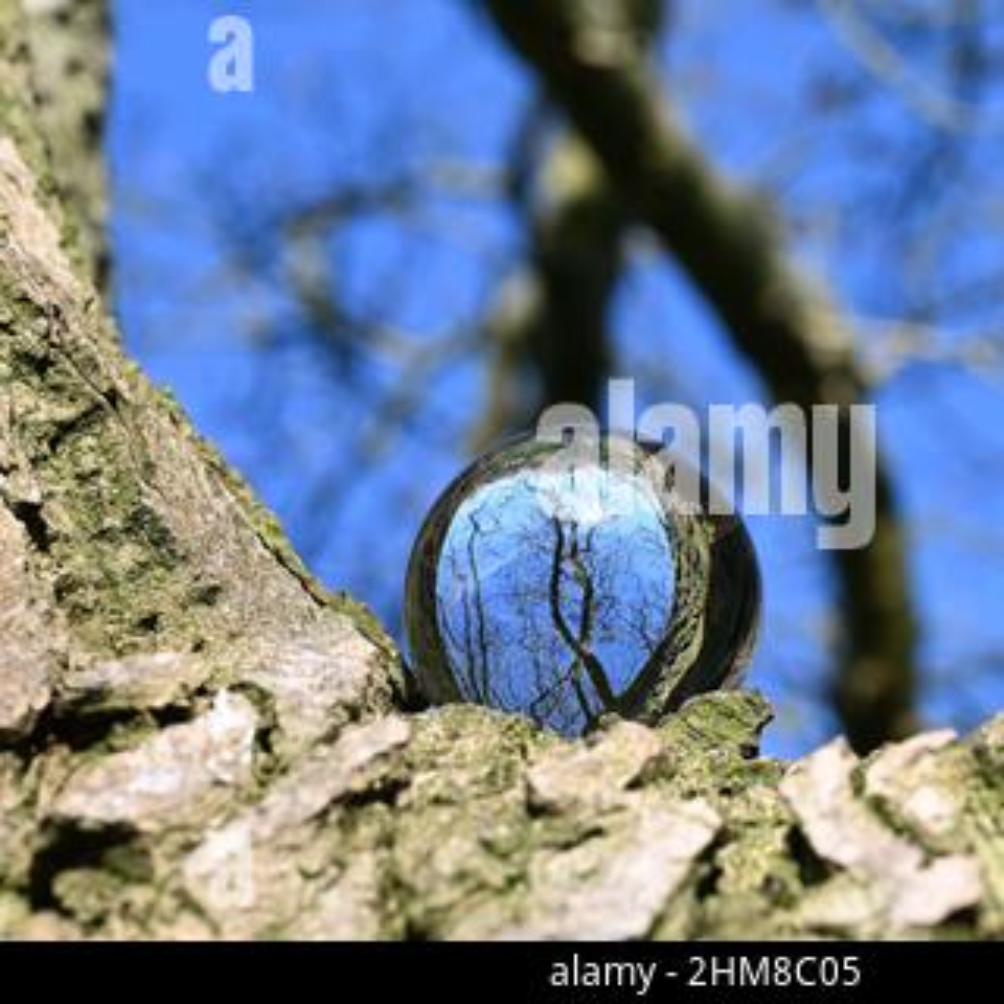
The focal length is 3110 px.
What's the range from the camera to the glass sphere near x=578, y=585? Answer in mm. 701 millimetres
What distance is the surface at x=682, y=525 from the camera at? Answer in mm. 725 millimetres
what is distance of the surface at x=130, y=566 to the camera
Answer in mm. 666 millimetres
